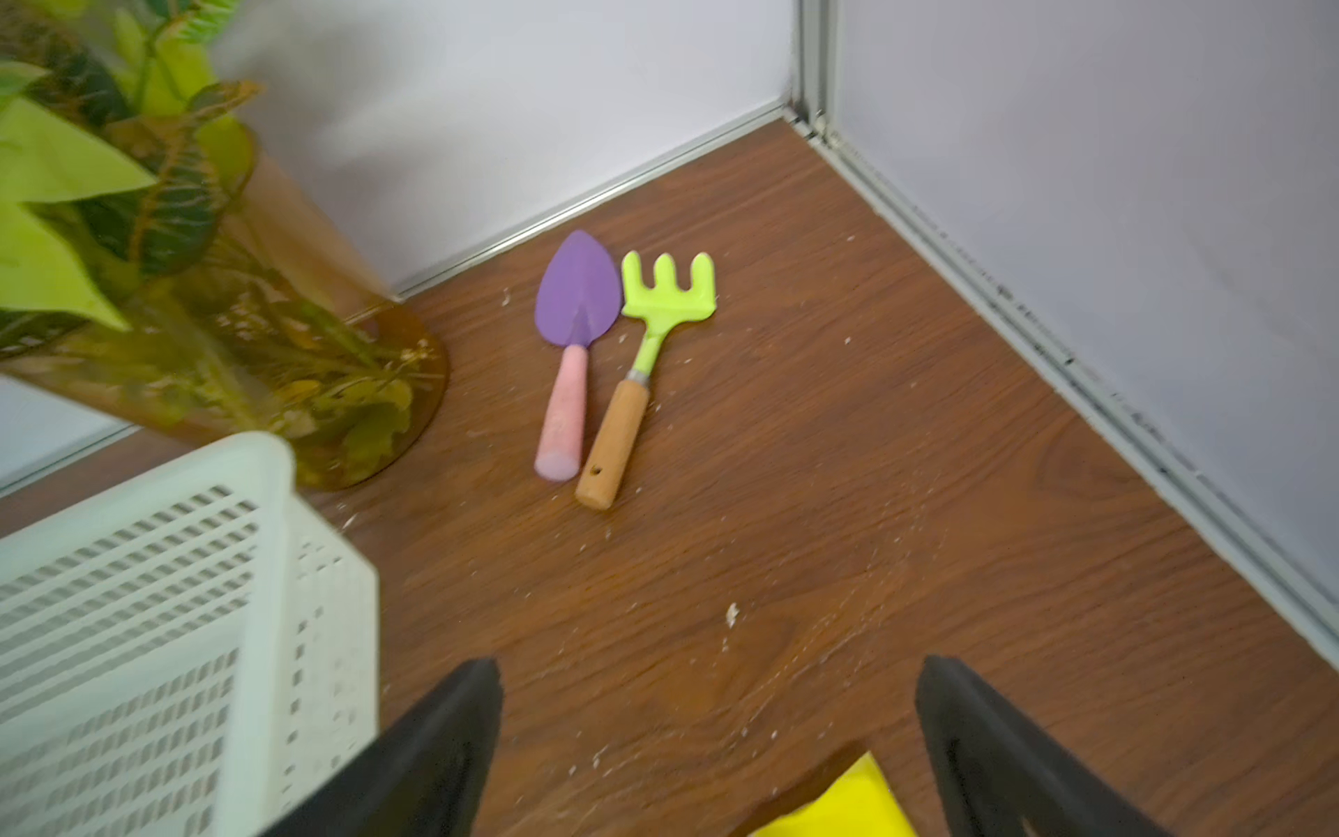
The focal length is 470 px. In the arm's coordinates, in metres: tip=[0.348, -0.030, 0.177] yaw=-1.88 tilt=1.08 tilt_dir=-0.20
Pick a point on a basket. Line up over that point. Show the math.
Basket: at (188, 600)
Spot straight below the gripper: (765, 736)
Error right in the picture ≈ -0.340 m
Error up in the picture ≈ 0.065 m
Picture right, in the arm's axes = (cos(yaw), sin(yaw)) = (cos(-1.88), sin(-1.88)) = (-0.304, -0.953)
Picture up, in the arm's axes = (-sin(yaw), cos(yaw)) = (0.953, -0.304)
Move = error right × picture right + error up × picture up = -0.340 × (-0.304, -0.953) + 0.065 × (0.953, -0.304) = (0.165, 0.304) m
Target = tip + move = (0.348, -0.030) + (0.165, 0.304) = (0.513, 0.274) m
Distance to move = √(0.165² + 0.304²) = 0.346 m
Already lined up (within 0.02 m)? 0.346 ≥ 0.02, so no
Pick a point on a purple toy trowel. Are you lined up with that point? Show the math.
Purple toy trowel: at (579, 300)
Spot straight below the gripper: (765, 736)
Error right in the picture ≈ -0.123 m
Error up in the picture ≈ 0.282 m
Picture right, in the arm's axes = (cos(yaw), sin(yaw)) = (cos(-1.88), sin(-1.88)) = (-0.304, -0.953)
Picture up, in the arm's axes = (-sin(yaw), cos(yaw)) = (0.953, -0.304)
Move = error right × picture right + error up × picture up = -0.123 × (-0.304, -0.953) + 0.282 × (0.953, -0.304) = (0.306, 0.031) m
Target = tip + move = (0.348, -0.030) + (0.306, 0.031) = (0.654, 0.001) m
Distance to move = √(0.306² + 0.031²) = 0.308 m
Lined up (within 0.02 m)? 0.308 ≥ 0.02, so no
